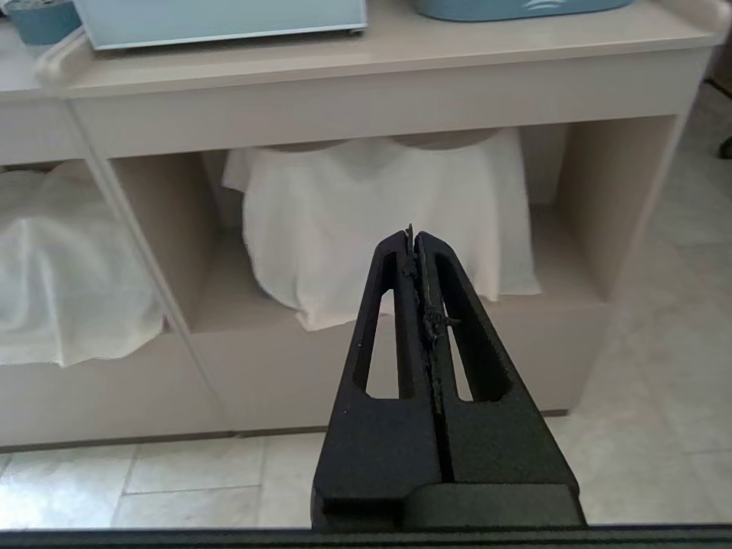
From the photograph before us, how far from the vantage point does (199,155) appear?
3.492 ft

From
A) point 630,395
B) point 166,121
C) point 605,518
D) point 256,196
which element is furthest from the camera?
point 630,395

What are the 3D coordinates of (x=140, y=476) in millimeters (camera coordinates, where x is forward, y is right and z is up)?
(1183, -538, -482)

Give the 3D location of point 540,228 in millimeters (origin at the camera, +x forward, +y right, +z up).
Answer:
(1096, 388, 103)

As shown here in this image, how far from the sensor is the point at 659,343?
1333mm

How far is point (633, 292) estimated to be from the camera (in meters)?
1.435

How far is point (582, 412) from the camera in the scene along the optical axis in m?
1.210

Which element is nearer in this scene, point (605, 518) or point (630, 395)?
point (605, 518)

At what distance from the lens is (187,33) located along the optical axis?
0.673 meters

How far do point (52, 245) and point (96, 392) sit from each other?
351 millimetres

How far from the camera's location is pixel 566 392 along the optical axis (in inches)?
44.76

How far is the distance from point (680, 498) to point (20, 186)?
1.538 m

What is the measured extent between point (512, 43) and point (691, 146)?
1751mm

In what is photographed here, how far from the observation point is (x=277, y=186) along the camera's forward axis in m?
0.853

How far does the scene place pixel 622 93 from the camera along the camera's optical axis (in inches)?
25.91

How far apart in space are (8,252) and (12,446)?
23.68 inches

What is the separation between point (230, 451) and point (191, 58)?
0.907m

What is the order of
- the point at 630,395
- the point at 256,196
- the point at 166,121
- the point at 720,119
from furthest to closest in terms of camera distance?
the point at 720,119 → the point at 630,395 → the point at 256,196 → the point at 166,121

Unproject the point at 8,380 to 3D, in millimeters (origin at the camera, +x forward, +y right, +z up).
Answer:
(1040, -749, -221)

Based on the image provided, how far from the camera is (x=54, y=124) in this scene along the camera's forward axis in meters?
0.665

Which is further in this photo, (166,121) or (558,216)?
(558,216)

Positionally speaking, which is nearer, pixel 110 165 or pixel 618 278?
pixel 110 165

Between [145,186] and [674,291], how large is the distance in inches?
56.77
